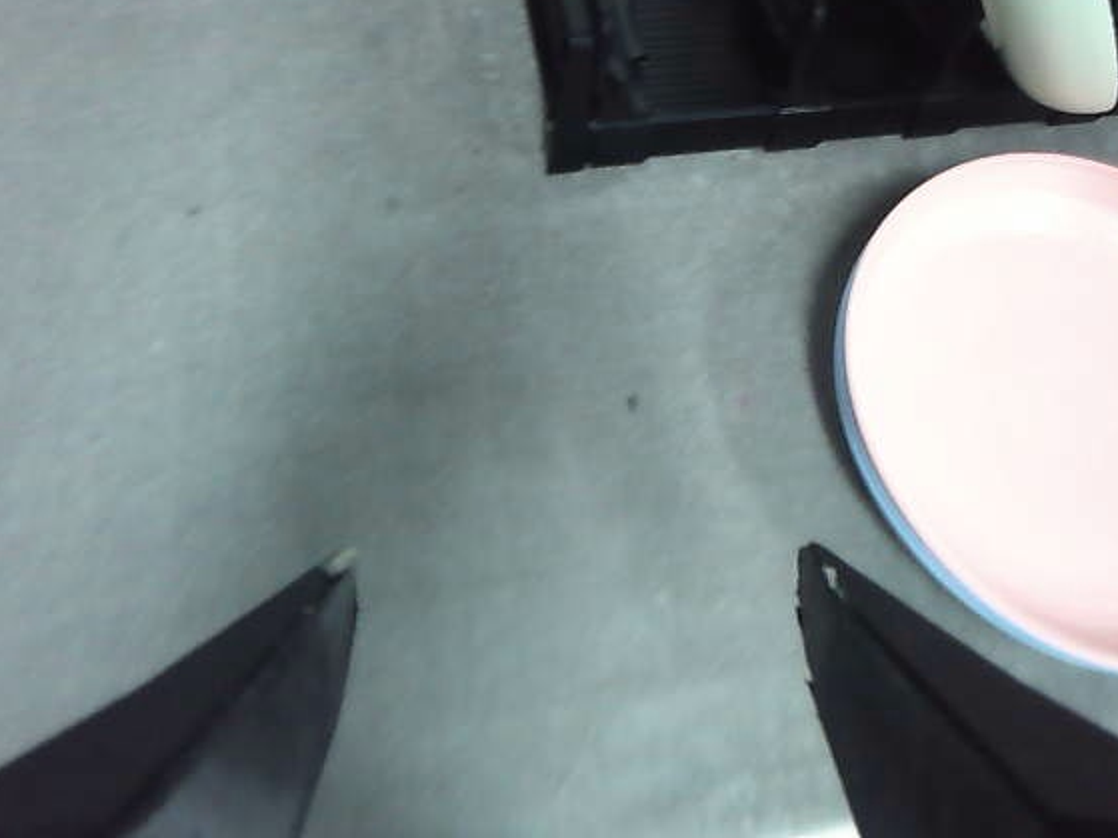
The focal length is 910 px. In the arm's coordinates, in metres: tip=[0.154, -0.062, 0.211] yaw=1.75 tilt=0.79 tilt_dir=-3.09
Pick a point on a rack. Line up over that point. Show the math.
Rack: pixel (725, 41)
Spot straight below the gripper: (513, 690)
Offset right in the image ≈ 0.085 m
Offset up in the image ≈ 0.264 m
Image right, in the arm's axes = (cos(yaw), sin(yaw)) = (cos(1.75), sin(1.75)) = (-0.178, 0.984)
Image up, in the arm's axes = (-sin(yaw), cos(yaw)) = (-0.984, -0.178)
Move = offset right × image right + offset up × image up = 0.085 × (-0.178, 0.984) + 0.264 × (-0.984, -0.178) = (-0.275, 0.037) m
Goal = tip + move = (0.154, -0.062) + (-0.275, 0.037) = (-0.121, -0.025) m
Length of the move = √((-0.275)² + 0.037²) = 0.277 m
Already lined up (within 0.02 m)? 0.277 ≥ 0.02, so no
